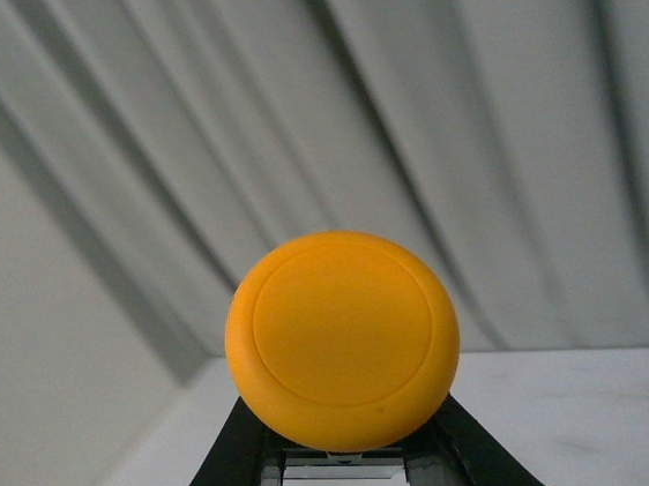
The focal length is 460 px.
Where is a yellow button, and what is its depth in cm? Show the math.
Location: (342, 335)
Edges: (225, 341), (457, 341)
Span in the image = 457 − 225 = 232 px
Actual span ≈ 3.5 cm
Distance from the camera = focal length × actual span ÷ span in the image = 460 × 3.5 ÷ 232 = 6.9 cm
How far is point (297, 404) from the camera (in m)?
0.064
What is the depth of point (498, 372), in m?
0.517
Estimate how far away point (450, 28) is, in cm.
33.0
